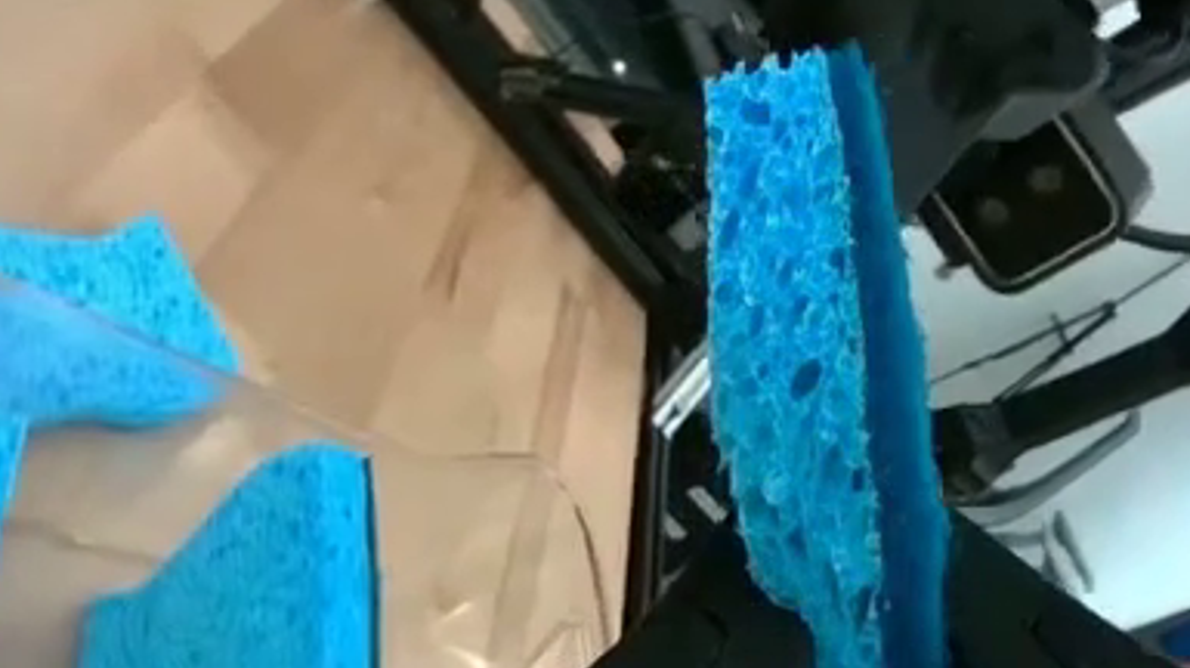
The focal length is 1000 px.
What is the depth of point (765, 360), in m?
0.082
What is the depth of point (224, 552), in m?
0.258
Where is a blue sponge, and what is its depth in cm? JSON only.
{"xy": [814, 338], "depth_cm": 8.1}
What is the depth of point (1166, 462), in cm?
291.0
